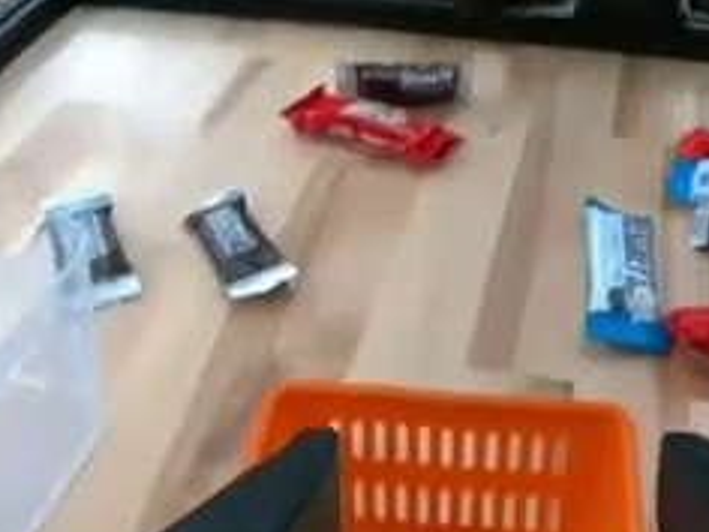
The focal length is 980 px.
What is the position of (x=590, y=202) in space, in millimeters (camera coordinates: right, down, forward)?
(111, -29, 451)

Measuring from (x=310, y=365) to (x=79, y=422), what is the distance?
9.0 cm

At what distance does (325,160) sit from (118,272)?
0.417 ft

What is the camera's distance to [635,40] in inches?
22.90

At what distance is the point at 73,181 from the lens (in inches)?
19.87

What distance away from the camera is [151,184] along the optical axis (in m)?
0.499

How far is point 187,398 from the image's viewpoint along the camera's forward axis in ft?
1.251

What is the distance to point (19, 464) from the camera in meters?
0.335

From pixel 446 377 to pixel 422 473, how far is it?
77 millimetres

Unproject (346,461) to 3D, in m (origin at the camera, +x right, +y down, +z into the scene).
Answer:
(-0.002, 0.063, 0.311)

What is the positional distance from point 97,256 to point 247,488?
1.228 ft

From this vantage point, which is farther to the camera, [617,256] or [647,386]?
[617,256]

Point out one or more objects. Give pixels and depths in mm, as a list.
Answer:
- orange bin (479, 503): 311 mm

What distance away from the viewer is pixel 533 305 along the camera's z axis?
0.412 m

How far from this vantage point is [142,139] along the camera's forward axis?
533mm

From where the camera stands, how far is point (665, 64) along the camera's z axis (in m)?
0.572
